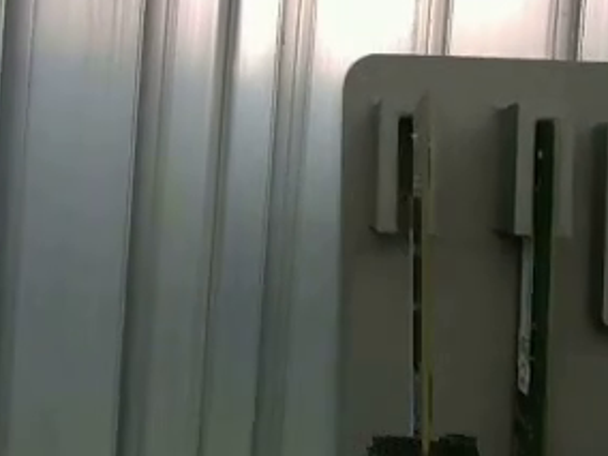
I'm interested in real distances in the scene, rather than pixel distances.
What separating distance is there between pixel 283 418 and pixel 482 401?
0.058m

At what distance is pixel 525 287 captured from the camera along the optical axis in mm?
232

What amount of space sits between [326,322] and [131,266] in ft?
0.193

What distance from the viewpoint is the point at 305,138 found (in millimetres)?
247

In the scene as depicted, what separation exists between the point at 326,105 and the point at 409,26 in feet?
0.111

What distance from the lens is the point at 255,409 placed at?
9.90 inches

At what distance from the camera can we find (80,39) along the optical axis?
0.818 ft

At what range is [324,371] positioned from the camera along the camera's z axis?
249mm

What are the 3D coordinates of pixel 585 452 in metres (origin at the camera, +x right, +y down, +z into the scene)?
(0.082, 0.066, 0.240)

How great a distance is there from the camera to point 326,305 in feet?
0.813

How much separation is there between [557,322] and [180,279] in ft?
0.361

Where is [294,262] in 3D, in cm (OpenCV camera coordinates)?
(-0.2, 1.0, 24.9)

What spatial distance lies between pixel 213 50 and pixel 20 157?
6.4 centimetres

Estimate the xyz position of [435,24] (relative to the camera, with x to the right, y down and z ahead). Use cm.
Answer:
(3.9, -6.0, 24.5)

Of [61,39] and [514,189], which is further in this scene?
[61,39]

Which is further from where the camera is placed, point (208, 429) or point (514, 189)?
point (208, 429)

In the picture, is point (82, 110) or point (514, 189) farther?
point (82, 110)

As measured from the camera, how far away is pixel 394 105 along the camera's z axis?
21.9cm

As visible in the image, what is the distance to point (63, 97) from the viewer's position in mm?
250

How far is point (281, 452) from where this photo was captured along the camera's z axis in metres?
0.251
